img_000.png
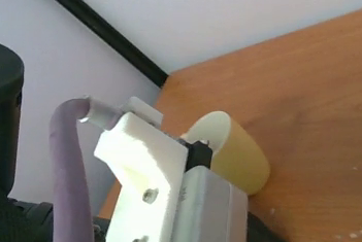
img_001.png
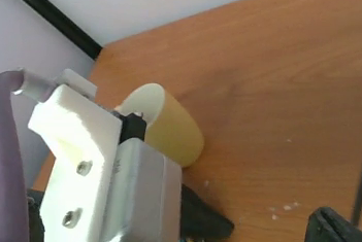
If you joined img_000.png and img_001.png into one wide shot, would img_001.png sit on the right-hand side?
yes
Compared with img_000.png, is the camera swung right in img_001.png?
yes
